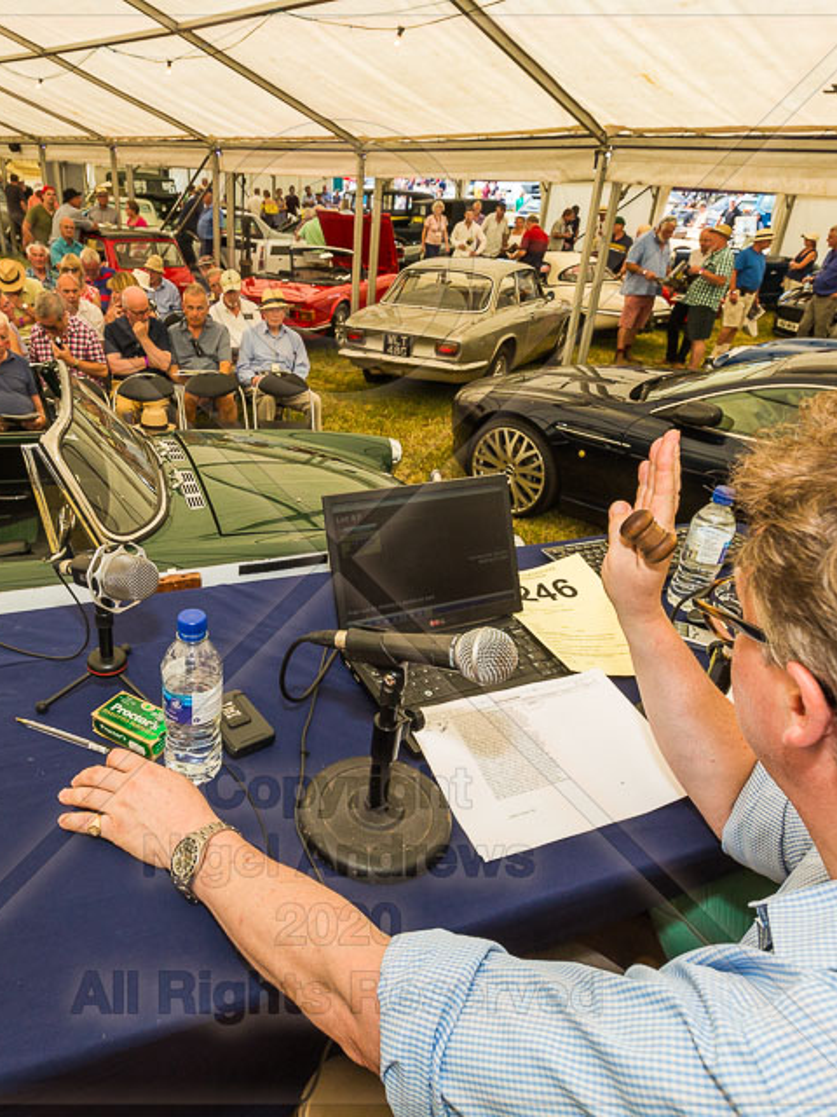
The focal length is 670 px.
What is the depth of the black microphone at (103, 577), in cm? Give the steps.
Opposite edges: (59, 574), (159, 574)
True size parallel to the image plane ≈ 22.8 cm
Size in pixels = 159 − 59 = 100 px
Depth = focal length × true size ÷ size in pixels = 670 × 22.8 ÷ 100 = 152.8 cm
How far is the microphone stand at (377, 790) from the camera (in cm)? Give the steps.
Opposite edges: (390, 669), (390, 880)
True size parallel to the image plane ≈ 38.6 cm
Size in pixels = 880 − 669 = 211 px
Depth = focal length × true size ÷ size in pixels = 670 × 38.6 ÷ 211 = 122.6 cm
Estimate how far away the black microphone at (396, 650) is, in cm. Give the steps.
Opposite edges: (284, 658), (518, 656)
True size parallel to the image plane ≈ 36.9 cm
Size in pixels = √((518 − 284)² + (658 − 656)²) = 234 px
Depth = focal length × true size ÷ size in pixels = 670 × 36.9 ÷ 234 = 105.7 cm
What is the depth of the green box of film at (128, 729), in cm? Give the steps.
Opposite edges: (91, 713), (164, 747)
True size parallel to the image plane ≈ 17.0 cm
Size in pixels = √((164 − 91)² + (747 − 713)²) = 81 px
Depth = focal length × true size ÷ size in pixels = 670 × 17.0 ÷ 81 = 140.6 cm
